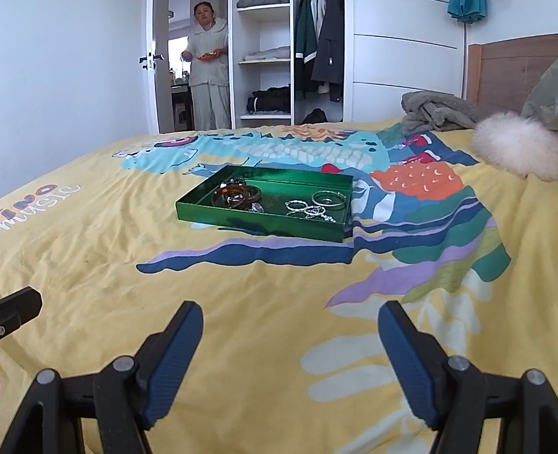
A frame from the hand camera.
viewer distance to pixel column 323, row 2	143.0 centimeters
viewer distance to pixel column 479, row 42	106.4 centimeters
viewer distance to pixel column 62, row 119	157.8 centimeters
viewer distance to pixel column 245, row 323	31.1 centimeters
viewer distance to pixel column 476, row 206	39.5 centimeters
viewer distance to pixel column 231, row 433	19.9 centimeters
